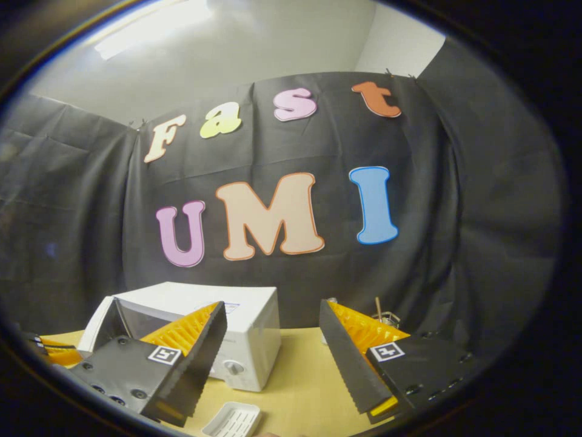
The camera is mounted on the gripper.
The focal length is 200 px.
pixel (140, 165) distance from viewpoint: 0.84 metres
estimated depth of pixel (154, 277): 0.74 metres
pixel (325, 197) compared to pixel (122, 195), nearer: pixel (325, 197)
camera-to-pixel (249, 300) distance: 0.42 metres
viewer distance to pixel (196, 164): 0.76 metres
